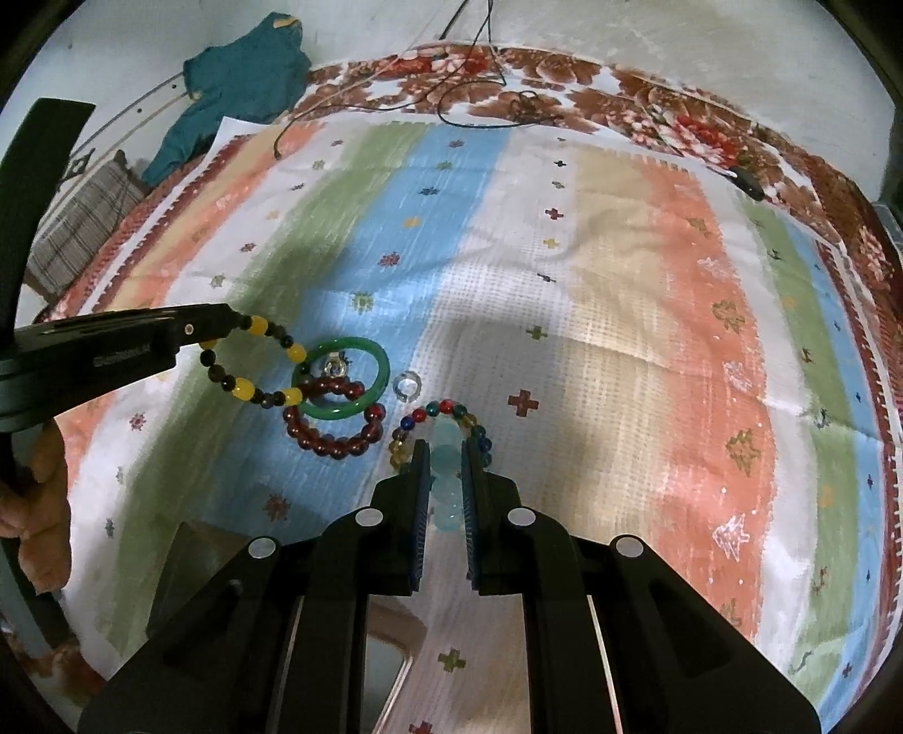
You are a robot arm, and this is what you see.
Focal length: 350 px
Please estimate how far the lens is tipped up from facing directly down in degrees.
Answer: About 29 degrees
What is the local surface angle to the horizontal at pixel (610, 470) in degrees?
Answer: About 0 degrees
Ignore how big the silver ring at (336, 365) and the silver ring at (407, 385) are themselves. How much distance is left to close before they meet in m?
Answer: About 0.040 meters
